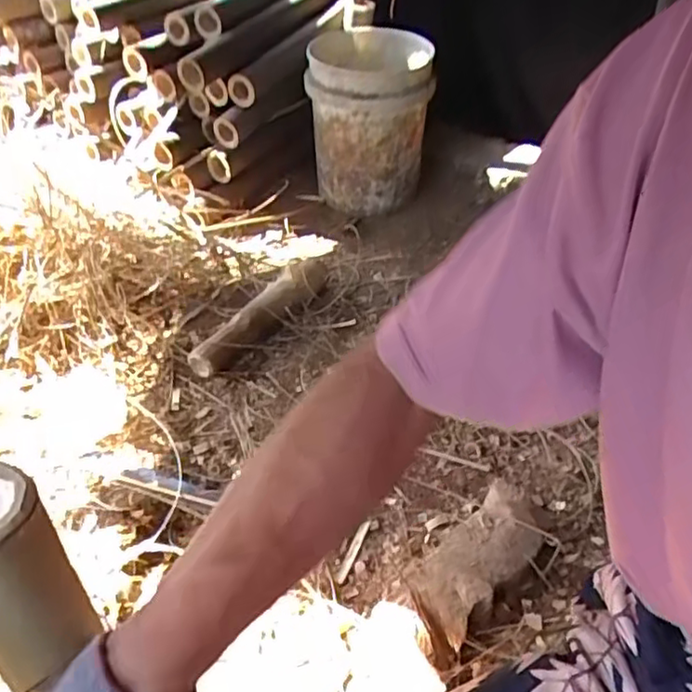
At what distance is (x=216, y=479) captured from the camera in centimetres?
102.9

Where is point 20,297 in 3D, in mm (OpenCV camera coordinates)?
(-600, -90, 1202)

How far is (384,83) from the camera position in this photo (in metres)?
1.47

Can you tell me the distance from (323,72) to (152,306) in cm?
63.4

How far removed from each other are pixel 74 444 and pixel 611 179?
99.9cm

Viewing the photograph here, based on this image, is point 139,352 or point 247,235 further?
point 247,235

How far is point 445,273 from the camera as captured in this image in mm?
375

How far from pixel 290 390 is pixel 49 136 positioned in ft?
4.48

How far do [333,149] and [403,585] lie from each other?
106.9cm

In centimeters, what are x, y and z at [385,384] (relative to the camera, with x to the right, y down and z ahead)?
(2.3, 2.3, 38.3)

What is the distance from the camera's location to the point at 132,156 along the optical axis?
59.42 inches

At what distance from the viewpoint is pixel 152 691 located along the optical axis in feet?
0.93

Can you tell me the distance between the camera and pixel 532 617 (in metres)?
0.84

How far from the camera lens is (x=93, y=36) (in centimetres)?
164.7

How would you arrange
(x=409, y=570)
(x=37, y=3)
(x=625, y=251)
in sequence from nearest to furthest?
(x=625, y=251) → (x=409, y=570) → (x=37, y=3)

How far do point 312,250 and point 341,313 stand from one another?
0.30 m

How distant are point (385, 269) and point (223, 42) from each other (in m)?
0.64

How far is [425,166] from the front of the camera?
5.526 ft

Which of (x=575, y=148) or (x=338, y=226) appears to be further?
(x=338, y=226)

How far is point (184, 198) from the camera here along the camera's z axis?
160.4cm

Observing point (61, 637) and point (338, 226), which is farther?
point (338, 226)

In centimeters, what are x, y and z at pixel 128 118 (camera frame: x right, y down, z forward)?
(-57.0, -59.6, 171.0)

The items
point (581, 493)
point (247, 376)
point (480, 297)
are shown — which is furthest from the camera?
point (247, 376)
